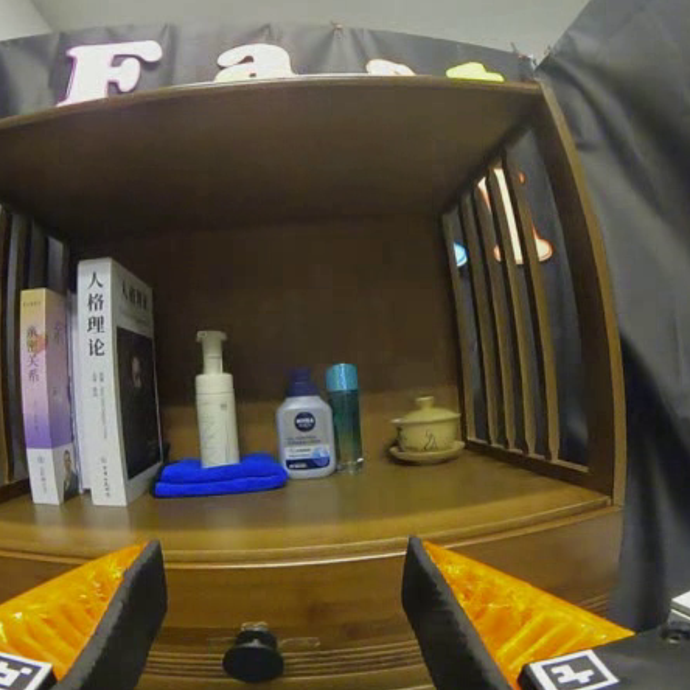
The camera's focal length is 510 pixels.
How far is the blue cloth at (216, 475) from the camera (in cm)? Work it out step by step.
Actual size ≈ 12.8 cm
Edges: (158, 481), (283, 469)
Size in pixels = √((283 - 158)² + (481 - 469)²) = 126 px
Depth = focal length · actual size / size in pixels = 510 · 12.8 / 126 = 51.8 cm
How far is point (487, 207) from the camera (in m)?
0.55
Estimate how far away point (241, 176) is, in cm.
52.3
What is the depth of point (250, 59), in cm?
108.7
